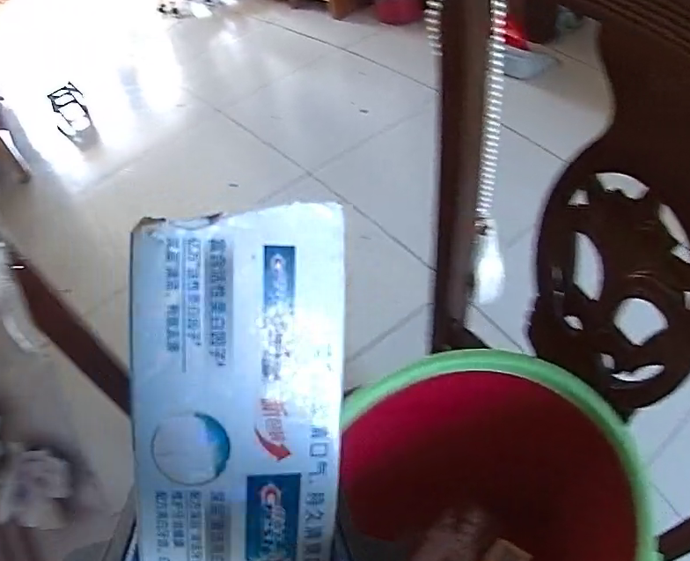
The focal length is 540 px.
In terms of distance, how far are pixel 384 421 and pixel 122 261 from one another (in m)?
1.32

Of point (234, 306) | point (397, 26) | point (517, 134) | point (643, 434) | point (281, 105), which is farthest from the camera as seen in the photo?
point (397, 26)

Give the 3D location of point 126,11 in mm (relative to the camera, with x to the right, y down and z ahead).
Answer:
(-1363, -1888, 3157)

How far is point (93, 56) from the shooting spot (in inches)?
107.29

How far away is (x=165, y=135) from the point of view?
191.3cm

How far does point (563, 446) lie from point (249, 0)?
2.98 m

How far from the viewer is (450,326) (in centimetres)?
58.8

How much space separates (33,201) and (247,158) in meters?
0.88

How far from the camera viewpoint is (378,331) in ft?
3.91

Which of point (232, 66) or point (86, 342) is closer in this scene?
point (86, 342)

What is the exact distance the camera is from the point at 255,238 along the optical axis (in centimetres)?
8.7

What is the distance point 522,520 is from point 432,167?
1219mm

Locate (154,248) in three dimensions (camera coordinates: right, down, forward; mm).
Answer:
(-30, -6, 84)

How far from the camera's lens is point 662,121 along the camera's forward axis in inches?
10.72

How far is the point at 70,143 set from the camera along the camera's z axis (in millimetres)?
2070

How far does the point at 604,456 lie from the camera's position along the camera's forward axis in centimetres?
32.1

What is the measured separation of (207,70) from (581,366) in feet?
7.25

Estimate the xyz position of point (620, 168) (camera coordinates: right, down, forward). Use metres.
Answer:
(0.181, -0.077, 0.315)

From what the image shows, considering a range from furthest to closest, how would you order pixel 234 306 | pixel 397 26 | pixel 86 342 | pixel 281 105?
pixel 397 26, pixel 281 105, pixel 86 342, pixel 234 306

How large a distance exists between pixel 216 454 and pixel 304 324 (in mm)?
26

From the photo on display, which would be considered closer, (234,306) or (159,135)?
(234,306)

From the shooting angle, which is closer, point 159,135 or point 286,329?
point 286,329

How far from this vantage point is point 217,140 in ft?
5.92
